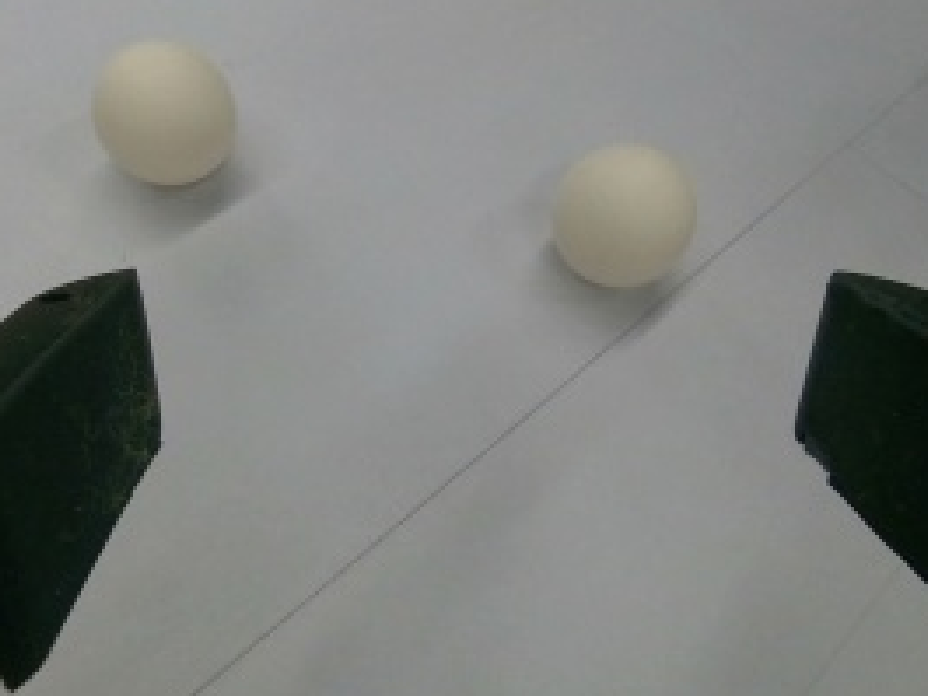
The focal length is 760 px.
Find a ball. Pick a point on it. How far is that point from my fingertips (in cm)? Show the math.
Where the fingertips would meet: at (463, 341), depth ≈ 10.8 cm
Ball: at (159, 103), depth ≈ 20.5 cm
Forward = object depth - fingertip depth = 20.5 - 10.8 = 9.7 cm
Right of the fingertips ≈ -7.8 cm
Down from the fingertips ≈ -6.9 cm
Straight-line distance = √(forward² + right² + down²) = √(9.7² + (-7.8)² + (-6.9)²) = 14.2 cm
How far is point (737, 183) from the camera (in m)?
0.257
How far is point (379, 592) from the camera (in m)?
0.177
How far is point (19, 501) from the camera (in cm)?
6.9
